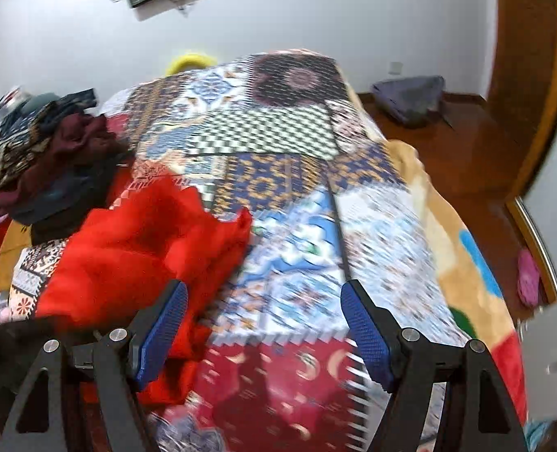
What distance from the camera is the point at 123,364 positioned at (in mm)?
58

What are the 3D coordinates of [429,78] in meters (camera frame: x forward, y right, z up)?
(1.070, 0.896, 0.838)

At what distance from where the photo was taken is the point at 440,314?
0.570ft

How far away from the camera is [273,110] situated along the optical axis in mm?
526

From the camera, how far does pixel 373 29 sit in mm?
1048

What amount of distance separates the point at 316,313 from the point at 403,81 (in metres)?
1.49

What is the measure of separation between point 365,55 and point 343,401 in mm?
1636

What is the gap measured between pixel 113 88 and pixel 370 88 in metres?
1.67

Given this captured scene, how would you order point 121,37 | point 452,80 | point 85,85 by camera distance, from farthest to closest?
1. point 452,80
2. point 85,85
3. point 121,37

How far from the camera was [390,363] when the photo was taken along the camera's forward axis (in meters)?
0.07

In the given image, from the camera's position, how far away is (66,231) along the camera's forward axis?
0.37m

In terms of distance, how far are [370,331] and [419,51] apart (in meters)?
1.79

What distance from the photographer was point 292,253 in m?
0.25

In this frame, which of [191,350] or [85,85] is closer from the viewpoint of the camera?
[191,350]

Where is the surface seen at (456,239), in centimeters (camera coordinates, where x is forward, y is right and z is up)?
(24.6, 21.5, -1.7)

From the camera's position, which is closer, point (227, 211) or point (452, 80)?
point (227, 211)

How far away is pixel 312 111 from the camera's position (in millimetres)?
515

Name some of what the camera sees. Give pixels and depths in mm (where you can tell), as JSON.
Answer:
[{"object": "bed", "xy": [310, 204], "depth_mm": 296}, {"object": "bunched red cloth", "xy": [147, 249]}]
